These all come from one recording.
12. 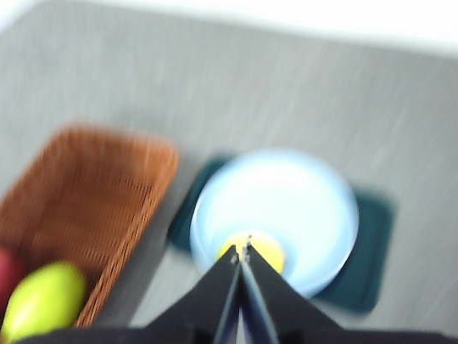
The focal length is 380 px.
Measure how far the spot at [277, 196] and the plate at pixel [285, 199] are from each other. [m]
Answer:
About 0.011 m.
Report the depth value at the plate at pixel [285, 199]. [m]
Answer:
About 0.491 m.
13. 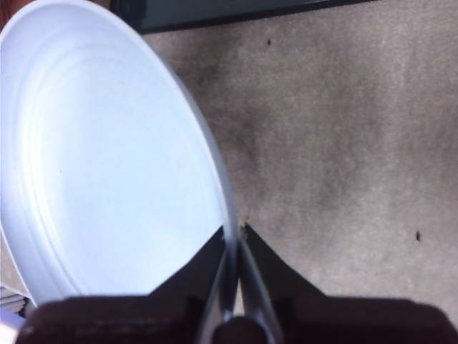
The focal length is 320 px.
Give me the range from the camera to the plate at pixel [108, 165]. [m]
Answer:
About 0.185 m.
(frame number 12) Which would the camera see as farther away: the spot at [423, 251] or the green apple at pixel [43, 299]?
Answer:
The spot at [423, 251].
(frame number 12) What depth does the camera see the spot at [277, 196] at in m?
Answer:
About 0.494 m.
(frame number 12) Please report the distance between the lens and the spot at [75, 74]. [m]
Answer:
About 0.706 m.
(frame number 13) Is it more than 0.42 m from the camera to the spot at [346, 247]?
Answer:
No.
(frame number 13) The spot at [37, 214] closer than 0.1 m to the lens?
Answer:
No.
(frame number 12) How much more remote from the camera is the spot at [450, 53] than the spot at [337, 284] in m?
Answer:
About 0.195 m.
